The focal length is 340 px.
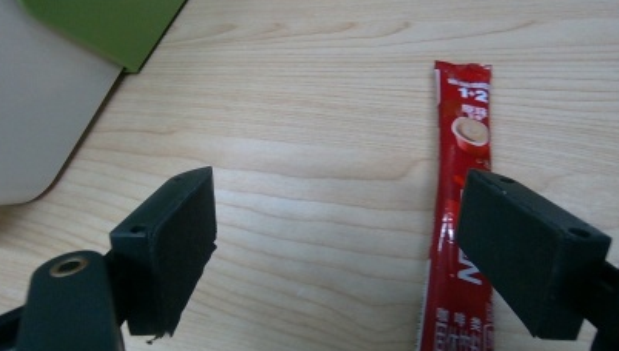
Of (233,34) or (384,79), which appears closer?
(384,79)

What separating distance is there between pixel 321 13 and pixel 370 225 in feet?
0.51

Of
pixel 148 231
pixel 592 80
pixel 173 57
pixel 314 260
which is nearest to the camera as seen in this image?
pixel 148 231

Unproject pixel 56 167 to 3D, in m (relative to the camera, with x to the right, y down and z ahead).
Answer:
(-0.142, -0.005, 0.182)

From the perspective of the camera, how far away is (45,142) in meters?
0.17

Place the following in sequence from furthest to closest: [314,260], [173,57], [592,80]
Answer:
[173,57]
[592,80]
[314,260]

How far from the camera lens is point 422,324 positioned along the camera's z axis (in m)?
0.11

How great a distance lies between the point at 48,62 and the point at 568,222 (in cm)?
22.7

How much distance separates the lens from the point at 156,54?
232 mm

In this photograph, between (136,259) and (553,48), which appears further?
(553,48)

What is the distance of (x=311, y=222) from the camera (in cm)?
14.4

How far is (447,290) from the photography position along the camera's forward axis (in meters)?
0.11

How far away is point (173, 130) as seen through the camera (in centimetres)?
18.9

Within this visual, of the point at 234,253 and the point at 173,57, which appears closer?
the point at 234,253

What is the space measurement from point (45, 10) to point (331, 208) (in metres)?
0.17

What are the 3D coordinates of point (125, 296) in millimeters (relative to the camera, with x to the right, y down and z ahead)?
(-37, 24, 66)

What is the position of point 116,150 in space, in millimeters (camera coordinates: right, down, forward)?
(-112, -15, 189)

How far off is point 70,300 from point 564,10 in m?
0.24

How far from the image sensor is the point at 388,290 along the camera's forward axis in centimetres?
12.4

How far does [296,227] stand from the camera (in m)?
0.14

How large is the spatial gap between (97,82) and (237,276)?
155mm

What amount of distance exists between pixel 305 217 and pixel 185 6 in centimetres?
21.3

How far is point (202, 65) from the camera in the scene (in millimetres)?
216
